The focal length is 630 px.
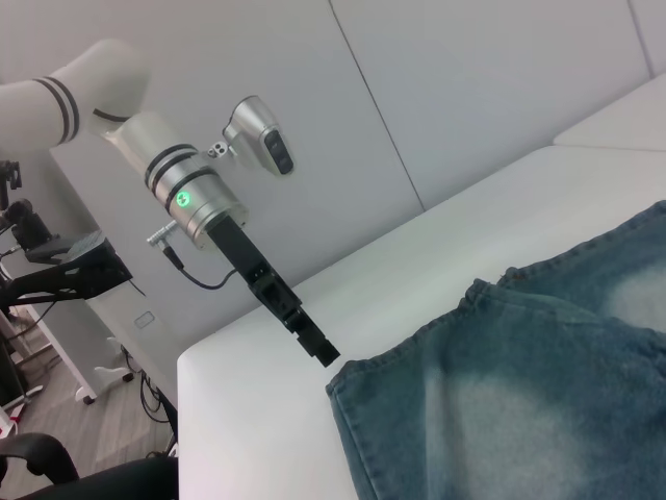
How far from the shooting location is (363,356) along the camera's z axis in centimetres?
59.5

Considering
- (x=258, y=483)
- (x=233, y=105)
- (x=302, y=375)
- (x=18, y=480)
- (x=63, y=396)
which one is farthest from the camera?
(x=63, y=396)

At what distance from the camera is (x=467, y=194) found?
2.864 ft

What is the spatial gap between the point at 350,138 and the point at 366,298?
0.817 feet

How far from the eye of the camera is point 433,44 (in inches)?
33.18

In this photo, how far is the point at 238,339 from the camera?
788 mm

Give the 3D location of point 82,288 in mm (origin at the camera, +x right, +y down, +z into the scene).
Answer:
(-711, 101, 1757)

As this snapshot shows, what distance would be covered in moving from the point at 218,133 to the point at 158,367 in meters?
1.147

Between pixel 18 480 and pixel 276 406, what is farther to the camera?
pixel 18 480

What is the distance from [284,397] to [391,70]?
465mm

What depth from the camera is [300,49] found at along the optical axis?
80.2 centimetres

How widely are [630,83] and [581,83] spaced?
80 millimetres

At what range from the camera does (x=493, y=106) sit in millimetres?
890

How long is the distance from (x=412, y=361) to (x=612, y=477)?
214 mm

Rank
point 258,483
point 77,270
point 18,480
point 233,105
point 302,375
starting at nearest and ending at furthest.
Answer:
point 258,483
point 302,375
point 233,105
point 77,270
point 18,480

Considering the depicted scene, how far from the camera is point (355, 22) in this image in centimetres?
81.0

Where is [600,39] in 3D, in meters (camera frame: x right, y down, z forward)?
(0.368, -0.299, 0.896)

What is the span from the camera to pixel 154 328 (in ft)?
5.756

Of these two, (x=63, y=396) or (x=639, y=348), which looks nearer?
(x=639, y=348)

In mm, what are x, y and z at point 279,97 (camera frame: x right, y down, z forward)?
(-78, -198, 812)

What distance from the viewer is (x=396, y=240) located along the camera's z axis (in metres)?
0.842

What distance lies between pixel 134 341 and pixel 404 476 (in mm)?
1465
